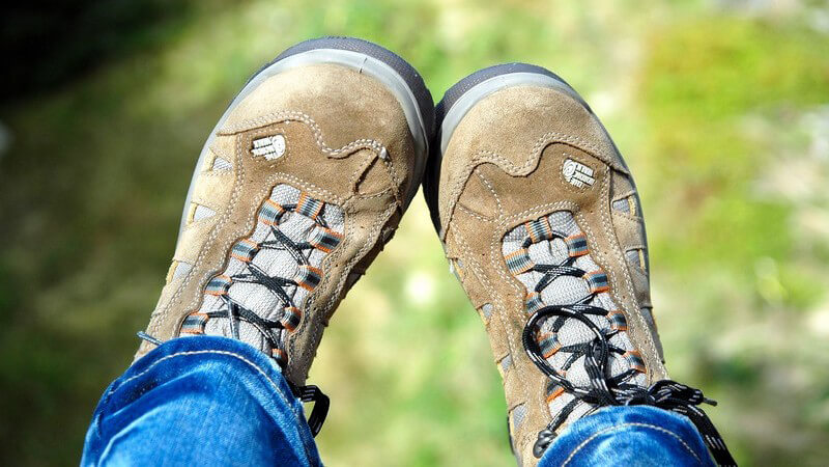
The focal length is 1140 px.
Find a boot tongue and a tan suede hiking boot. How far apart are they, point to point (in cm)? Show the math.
Boot tongue: pixel (567, 298), depth ≈ 57.9 cm
Tan suede hiking boot: pixel (295, 199), depth ≈ 59.2 cm
Difference in the image plane ≈ 14.9 cm
Depth difference = 59.2 - 57.9 = 1.3 cm
Distance = sqrt(difference in the image plane^2 + depth difference^2) = sqrt(14.9^2 + 1.3^2) = 15.0 cm
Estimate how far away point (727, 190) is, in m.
0.72
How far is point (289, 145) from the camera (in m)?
0.59
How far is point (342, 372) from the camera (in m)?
0.71
